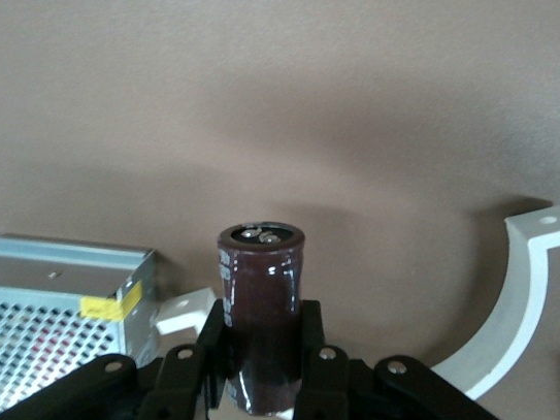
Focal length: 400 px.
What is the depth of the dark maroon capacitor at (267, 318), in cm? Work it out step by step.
Real size ≈ 2.5 cm
Edge pixels: (225, 318), (299, 318)
Apparent size = 299 - 225 = 74 px
Depth = focal length × real size / apparent size = 400 × 2.5 / 74 = 13.5 cm
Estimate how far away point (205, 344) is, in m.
0.126
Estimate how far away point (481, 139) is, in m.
0.178
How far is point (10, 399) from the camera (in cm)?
19.3
